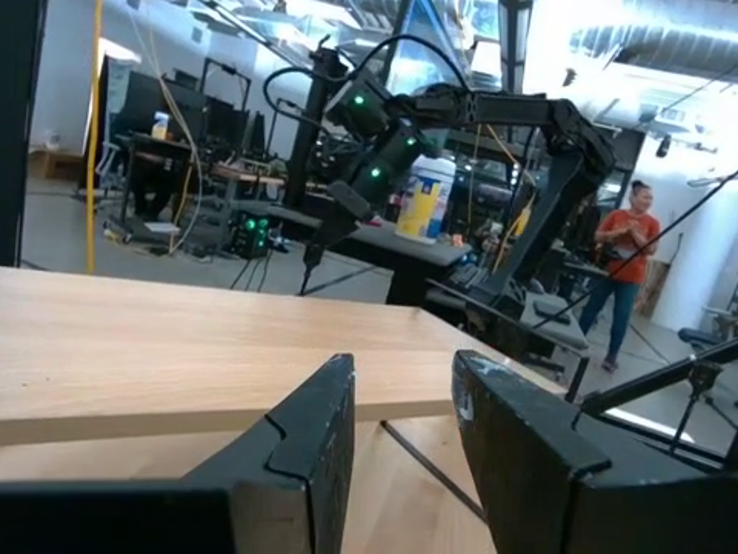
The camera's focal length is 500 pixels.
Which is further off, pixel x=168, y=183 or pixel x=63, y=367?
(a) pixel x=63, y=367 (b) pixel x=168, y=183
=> b
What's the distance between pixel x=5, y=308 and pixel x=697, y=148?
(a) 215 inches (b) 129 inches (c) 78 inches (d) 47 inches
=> a
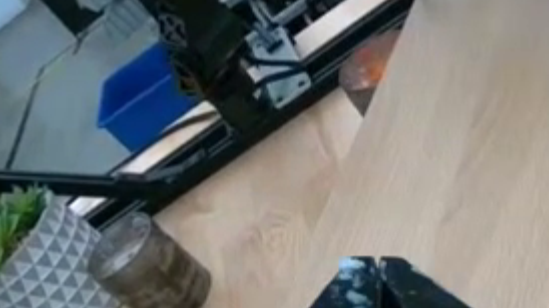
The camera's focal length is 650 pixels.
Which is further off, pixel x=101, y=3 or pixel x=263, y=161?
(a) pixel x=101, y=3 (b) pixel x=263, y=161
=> a
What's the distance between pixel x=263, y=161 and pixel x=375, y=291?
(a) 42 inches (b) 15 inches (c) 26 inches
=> c
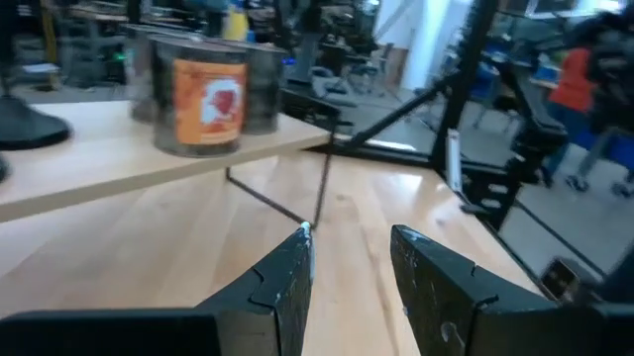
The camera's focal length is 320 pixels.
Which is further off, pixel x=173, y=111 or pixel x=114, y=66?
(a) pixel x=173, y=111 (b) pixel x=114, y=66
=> b
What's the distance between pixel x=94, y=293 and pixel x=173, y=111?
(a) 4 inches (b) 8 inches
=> b
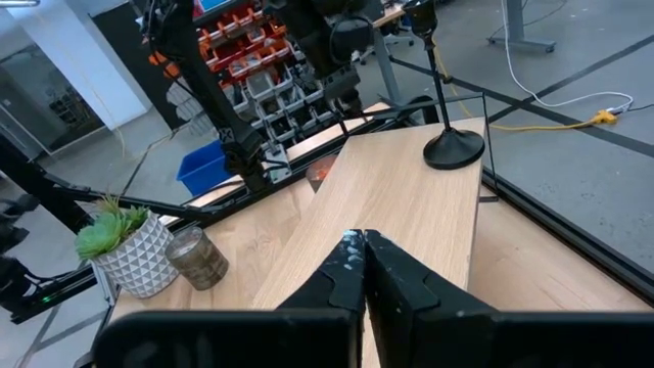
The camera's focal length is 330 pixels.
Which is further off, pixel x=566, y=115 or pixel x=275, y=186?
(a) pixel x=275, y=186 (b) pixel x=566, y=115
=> b
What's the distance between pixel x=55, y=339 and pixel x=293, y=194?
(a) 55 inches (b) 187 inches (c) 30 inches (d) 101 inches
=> d
